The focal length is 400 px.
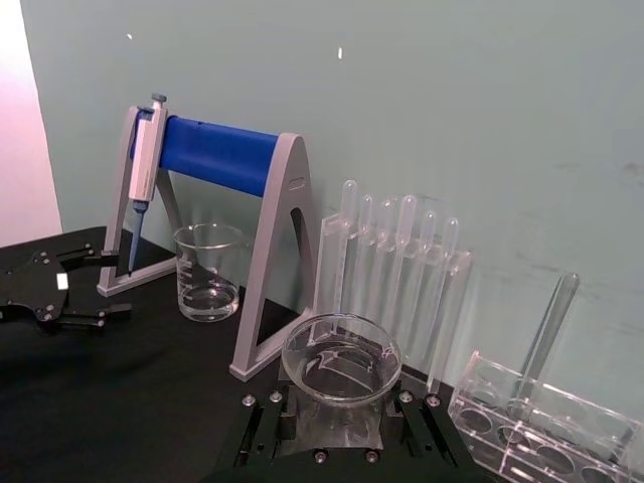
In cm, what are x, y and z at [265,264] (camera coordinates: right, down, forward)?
(-5.9, 2.4, 42.9)

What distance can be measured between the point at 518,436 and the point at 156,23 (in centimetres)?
73.9

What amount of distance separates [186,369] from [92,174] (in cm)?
61.6

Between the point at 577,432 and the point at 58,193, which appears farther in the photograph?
the point at 58,193

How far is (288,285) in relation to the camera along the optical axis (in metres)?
0.604

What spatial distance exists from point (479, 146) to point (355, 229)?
0.492 ft

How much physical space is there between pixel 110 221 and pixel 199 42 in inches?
11.47

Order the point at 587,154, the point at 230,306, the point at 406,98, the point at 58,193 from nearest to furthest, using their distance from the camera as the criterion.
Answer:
the point at 587,154 → the point at 406,98 → the point at 230,306 → the point at 58,193

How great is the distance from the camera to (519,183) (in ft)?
1.235

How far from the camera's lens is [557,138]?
349 mm

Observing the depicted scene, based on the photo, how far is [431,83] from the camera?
1.311ft

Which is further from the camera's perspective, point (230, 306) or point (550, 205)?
point (230, 306)

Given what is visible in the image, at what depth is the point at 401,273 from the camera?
0.466 meters

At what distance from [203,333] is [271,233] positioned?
0.198m

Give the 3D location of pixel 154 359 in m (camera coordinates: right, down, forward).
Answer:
(-0.199, 0.142, 0.474)

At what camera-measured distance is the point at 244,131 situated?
1.475 ft

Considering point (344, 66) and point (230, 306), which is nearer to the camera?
point (344, 66)

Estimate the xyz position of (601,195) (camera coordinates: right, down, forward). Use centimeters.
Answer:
(24.5, -4.0, 34.1)

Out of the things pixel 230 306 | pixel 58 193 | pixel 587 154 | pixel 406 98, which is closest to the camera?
pixel 587 154

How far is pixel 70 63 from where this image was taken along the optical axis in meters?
0.795

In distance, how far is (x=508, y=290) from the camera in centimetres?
41.1

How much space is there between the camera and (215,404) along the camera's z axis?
0.420 m

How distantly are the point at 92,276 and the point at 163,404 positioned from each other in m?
0.332
